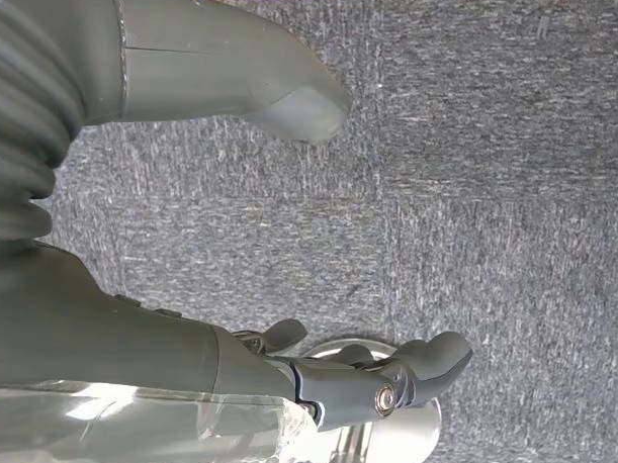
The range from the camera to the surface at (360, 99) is 671mm.
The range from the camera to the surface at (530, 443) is 805mm.
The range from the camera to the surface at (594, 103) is 594mm.
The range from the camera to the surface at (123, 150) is 793mm.
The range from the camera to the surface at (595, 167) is 620mm.
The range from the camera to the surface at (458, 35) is 610mm.
